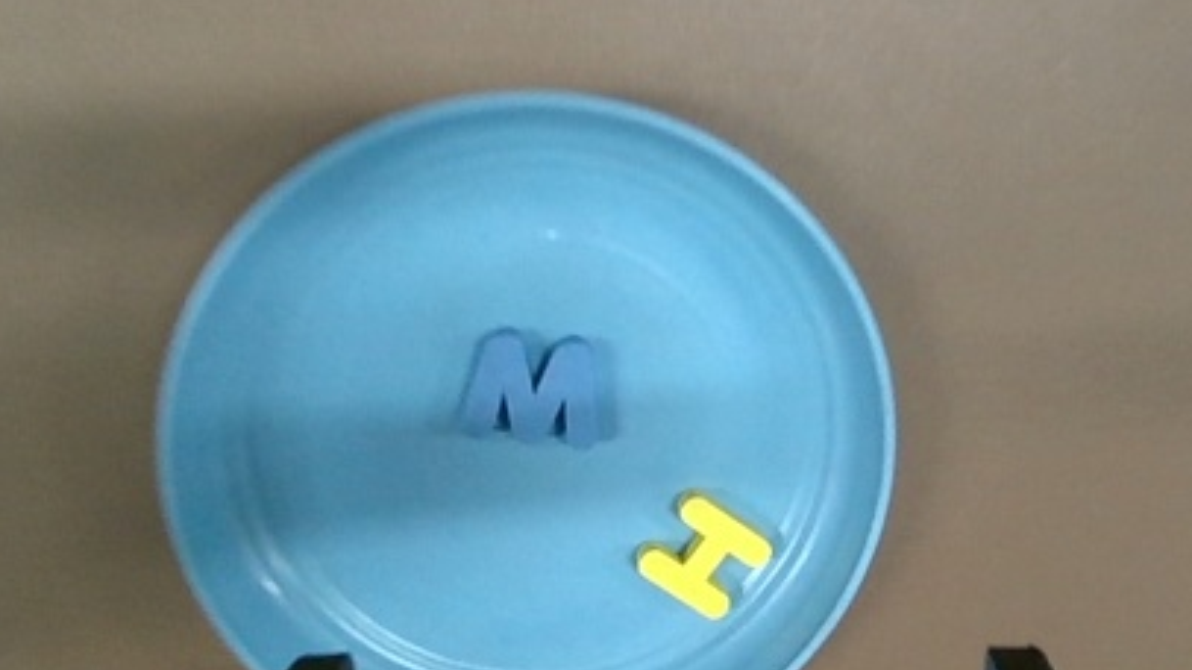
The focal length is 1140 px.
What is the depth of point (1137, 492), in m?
0.36
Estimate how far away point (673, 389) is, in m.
0.33
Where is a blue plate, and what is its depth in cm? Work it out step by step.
Pixel: (353, 501)
Edges: (230, 237), (828, 631)
Size in the image = √((828 - 230)² + (631 - 237)²) = 716 px
Real size ≈ 19.7 cm
Depth = focal length · real size / size in the image = 1140 · 19.7 / 716 = 31.4 cm
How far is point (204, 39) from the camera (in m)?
0.30
